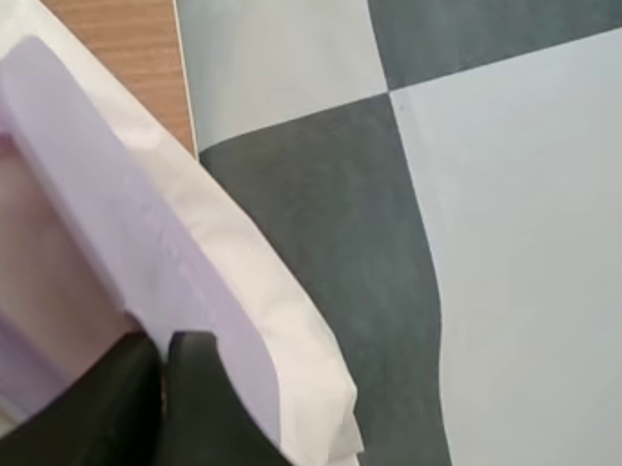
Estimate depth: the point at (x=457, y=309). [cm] 21.0 cm.
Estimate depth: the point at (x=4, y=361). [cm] 13.2 cm.
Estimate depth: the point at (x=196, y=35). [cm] 26.2 cm.
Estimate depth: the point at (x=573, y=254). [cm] 18.7 cm.
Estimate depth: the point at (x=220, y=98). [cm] 25.3 cm.
